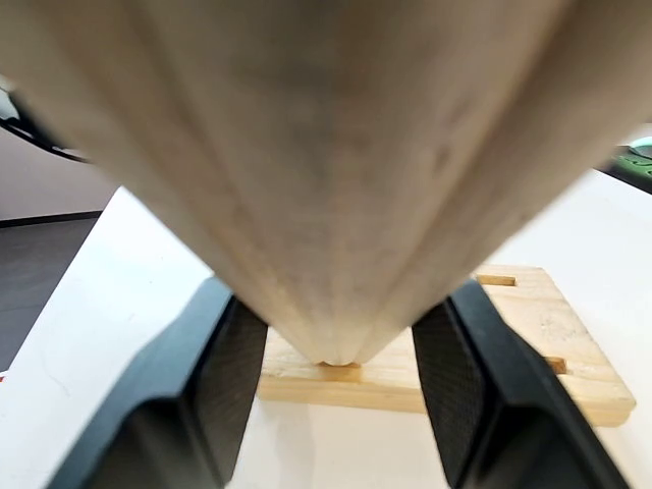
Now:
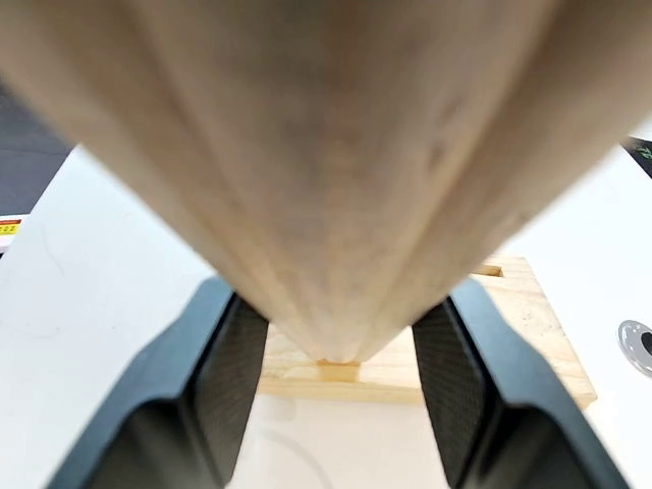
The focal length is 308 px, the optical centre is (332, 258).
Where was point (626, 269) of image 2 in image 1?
[606, 272]
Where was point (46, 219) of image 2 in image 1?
[41, 346]
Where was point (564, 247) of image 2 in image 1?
[547, 265]
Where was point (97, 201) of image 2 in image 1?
[96, 316]
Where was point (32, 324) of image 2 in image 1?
[36, 464]
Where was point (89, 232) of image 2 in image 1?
[91, 349]
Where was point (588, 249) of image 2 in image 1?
[567, 263]
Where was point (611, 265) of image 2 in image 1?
[592, 271]
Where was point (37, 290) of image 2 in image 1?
[38, 424]
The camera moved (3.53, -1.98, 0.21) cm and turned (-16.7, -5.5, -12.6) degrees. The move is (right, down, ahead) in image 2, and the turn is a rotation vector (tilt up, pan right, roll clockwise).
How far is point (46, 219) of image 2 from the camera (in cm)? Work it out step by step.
Same point in image 1: (41, 346)
Lens distortion: small
With the camera's turn undone = (41, 346) rotated by (16.7, 5.5, 12.6) degrees = (93, 195)
Parallax in x = 93 − 46 = 47 px
Pixels from centre = 93 − 332 = -239 px
Depth = (focal length × move right − pixels from centre × move ahead) / parallax = (308 × 3.53 − (-239) × 0.21) / 47 = (1087.24 − (-50.19)) / 47 = 1137.43 / 47 = 24.2 cm
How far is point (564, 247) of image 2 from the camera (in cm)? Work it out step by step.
Same point in image 1: (547, 265)
Lens distortion: small
With the camera's turn undone = (547, 265) rotated by (16.7, 5.5, 12.6) degrees = (600, 227)
Parallax in x = 600 − 564 = 36 px
Pixels from centre = 600 − 332 = 268 px
Depth = (focal length × move right − pixels from centre × move ahead) / parallax = (308 × 3.53 − 268 × 0.21) / 36 = (1087.24 − 56.28) / 36 = 1030.96 / 36 = 28.6 cm
